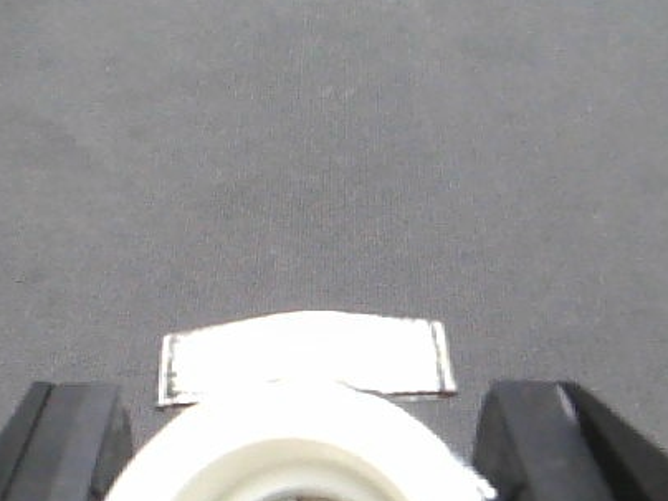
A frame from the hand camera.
The spot at column 516, row 200 closer than 30 in to the lens? Yes or no?
Answer: Yes
Which of these two is further from the camera: the spot at column 192, row 452, the spot at column 566, row 96?
Answer: The spot at column 566, row 96
The spot at column 161, row 339 vs the spot at column 642, row 485: is the first one farther from the camera? Yes or no?
Answer: Yes
depth from camera for the spot at column 147, row 253
[inches]
Answer: 18.7 in
